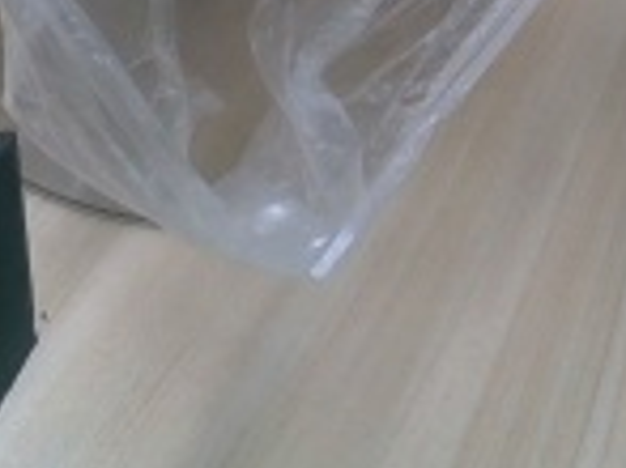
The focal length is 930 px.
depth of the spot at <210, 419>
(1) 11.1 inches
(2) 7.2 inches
2
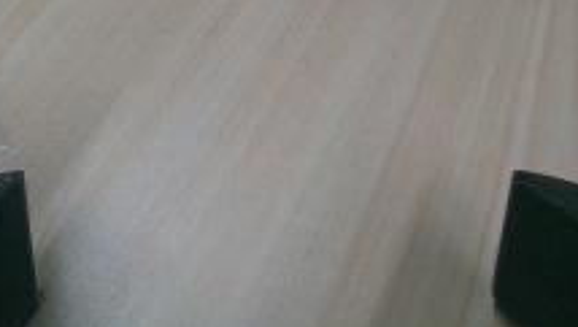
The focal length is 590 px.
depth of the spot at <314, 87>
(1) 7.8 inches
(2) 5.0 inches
2
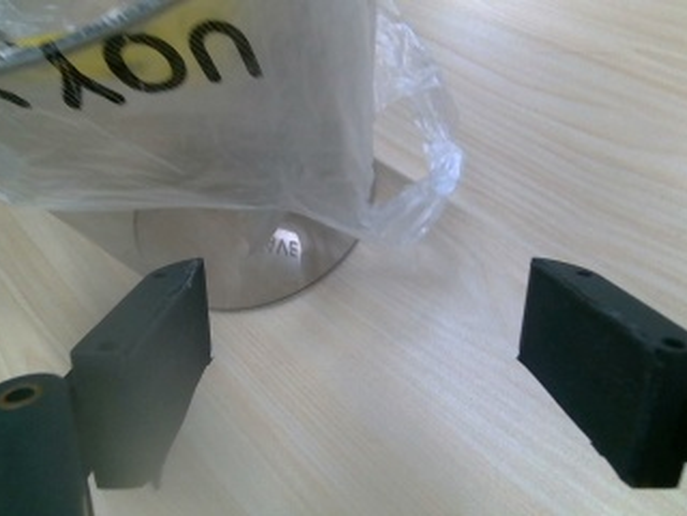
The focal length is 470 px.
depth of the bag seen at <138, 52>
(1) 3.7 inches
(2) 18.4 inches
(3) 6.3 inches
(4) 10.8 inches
1
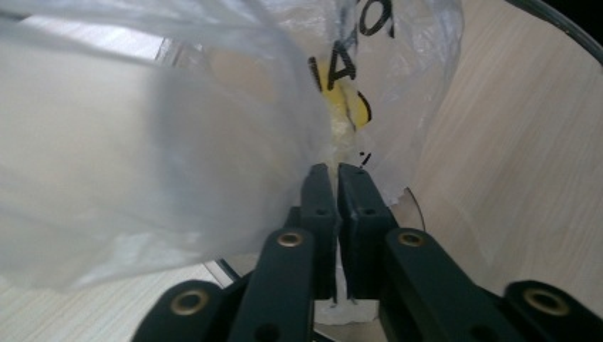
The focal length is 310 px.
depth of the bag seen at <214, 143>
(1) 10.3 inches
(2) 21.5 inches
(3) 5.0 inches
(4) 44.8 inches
1
